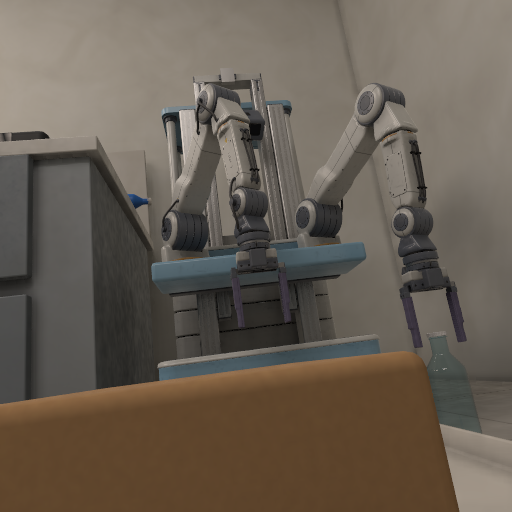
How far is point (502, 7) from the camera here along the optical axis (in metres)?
1.404

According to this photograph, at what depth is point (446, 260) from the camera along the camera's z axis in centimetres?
189.2

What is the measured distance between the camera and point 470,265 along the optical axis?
67.77 inches

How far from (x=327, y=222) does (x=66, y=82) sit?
2.206 meters

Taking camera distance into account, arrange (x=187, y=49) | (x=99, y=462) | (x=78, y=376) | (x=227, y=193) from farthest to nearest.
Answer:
(x=187, y=49)
(x=227, y=193)
(x=78, y=376)
(x=99, y=462)

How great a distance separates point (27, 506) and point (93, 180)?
1.212m

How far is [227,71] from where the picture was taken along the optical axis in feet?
4.692

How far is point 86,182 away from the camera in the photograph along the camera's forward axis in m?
1.208

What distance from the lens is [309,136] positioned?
257.4 centimetres

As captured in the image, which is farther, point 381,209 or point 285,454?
point 381,209

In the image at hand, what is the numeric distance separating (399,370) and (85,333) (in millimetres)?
1067

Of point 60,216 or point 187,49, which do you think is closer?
point 60,216

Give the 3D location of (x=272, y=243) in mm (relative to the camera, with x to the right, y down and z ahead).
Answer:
(49, -37, 1217)

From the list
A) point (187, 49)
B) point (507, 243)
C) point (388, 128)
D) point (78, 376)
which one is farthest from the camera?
point (187, 49)

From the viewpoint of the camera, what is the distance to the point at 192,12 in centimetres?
275.5

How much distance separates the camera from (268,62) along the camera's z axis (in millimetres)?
2698

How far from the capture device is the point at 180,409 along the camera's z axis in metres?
0.161

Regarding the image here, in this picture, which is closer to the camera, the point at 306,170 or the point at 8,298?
the point at 8,298

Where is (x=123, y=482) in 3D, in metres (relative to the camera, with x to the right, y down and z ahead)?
(-0.049, 0.084, 0.153)

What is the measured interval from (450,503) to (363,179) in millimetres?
2500

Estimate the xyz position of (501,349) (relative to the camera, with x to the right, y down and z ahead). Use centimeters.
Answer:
(94.7, 36.1, 158.6)

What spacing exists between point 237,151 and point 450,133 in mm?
1281

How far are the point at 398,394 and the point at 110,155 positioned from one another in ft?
7.894
